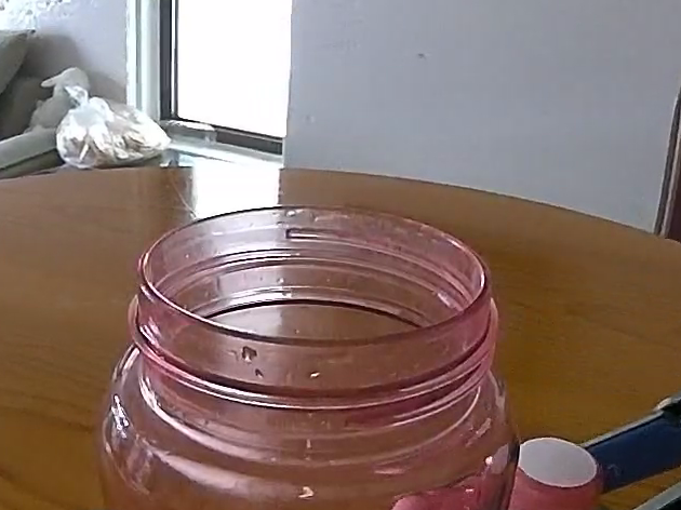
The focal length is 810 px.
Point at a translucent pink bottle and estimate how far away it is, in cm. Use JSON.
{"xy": [308, 438], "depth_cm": 10.8}
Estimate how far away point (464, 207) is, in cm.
62.6
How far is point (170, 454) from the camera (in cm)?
11.4
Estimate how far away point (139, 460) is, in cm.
11.7
